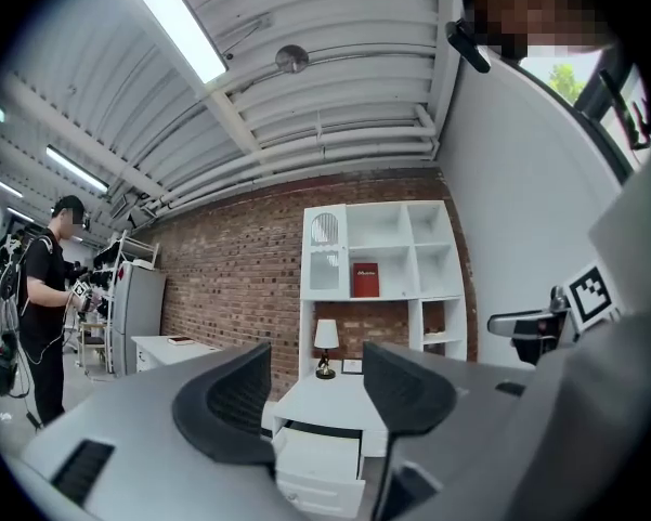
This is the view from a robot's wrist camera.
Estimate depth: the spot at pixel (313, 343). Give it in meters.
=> The distance from the camera to the spot at pixel (313, 343) comes out to 1.18 m.
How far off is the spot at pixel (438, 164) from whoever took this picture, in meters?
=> The spot at pixel (438, 164) lies at roughly 1.44 m from the camera.
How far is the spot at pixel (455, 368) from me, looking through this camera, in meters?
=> From the lens, the spot at pixel (455, 368) is about 0.05 m away.
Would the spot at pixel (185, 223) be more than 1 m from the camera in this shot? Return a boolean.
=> true
